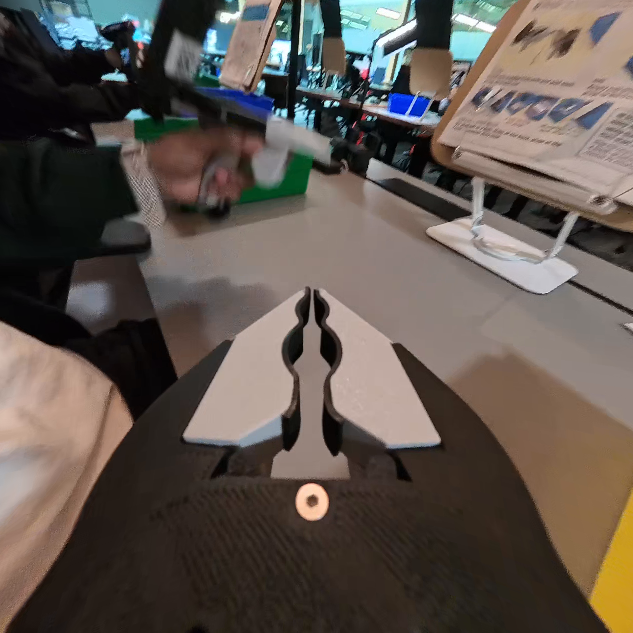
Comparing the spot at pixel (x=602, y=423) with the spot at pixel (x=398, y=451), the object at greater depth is the spot at pixel (x=602, y=423).
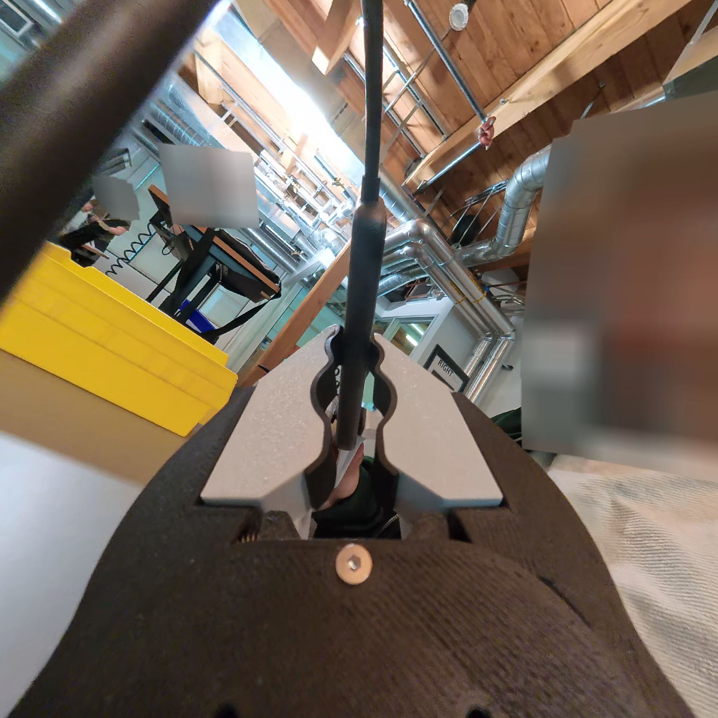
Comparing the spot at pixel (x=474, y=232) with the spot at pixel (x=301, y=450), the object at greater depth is the spot at pixel (x=474, y=232).
